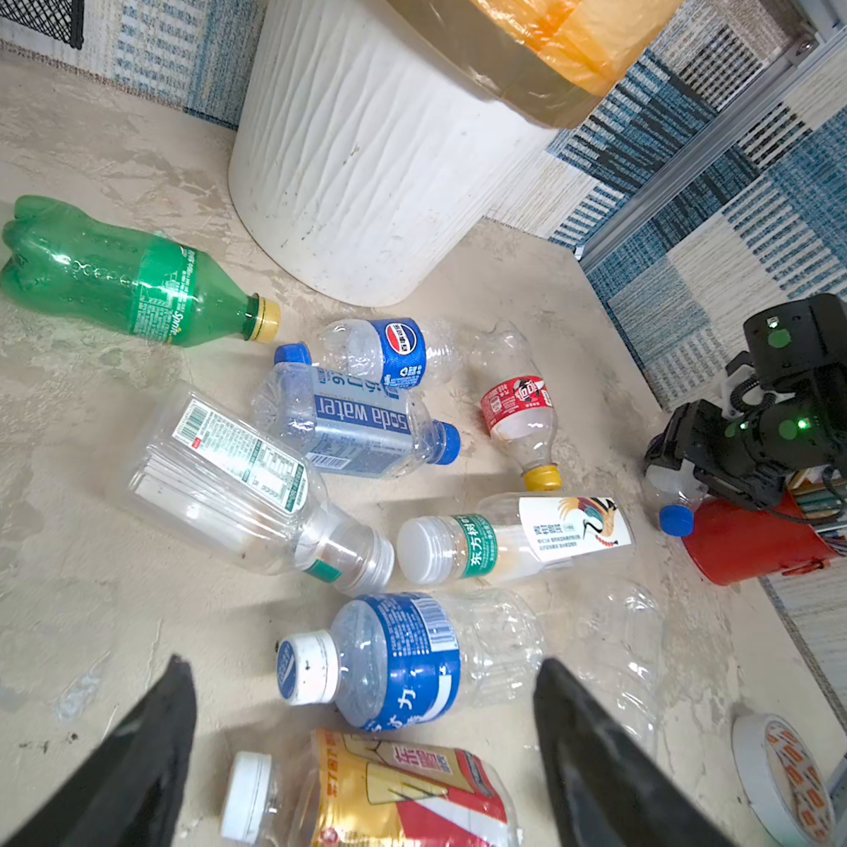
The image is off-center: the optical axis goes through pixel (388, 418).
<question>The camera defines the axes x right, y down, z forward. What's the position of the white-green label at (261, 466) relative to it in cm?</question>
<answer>[-5.4, 2.8, 25.0]</answer>
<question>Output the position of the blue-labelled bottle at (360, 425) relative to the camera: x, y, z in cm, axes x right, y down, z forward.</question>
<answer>[-0.3, 1.0, 30.8]</answer>
